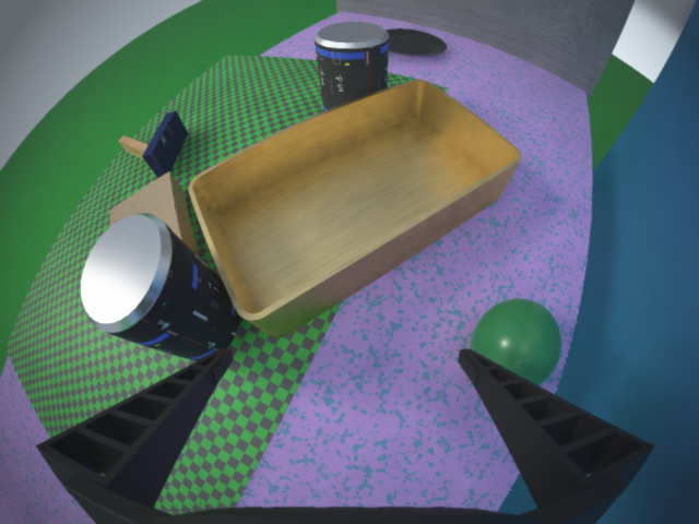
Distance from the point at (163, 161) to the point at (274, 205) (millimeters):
165mm
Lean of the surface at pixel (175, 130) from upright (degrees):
0 degrees
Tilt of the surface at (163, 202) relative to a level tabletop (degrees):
0 degrees
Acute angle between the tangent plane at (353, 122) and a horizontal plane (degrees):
90 degrees
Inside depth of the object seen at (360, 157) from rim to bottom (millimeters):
52mm
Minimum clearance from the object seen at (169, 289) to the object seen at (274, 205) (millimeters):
7mm
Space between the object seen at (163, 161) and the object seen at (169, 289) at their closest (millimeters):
156mm
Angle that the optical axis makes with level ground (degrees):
65 degrees
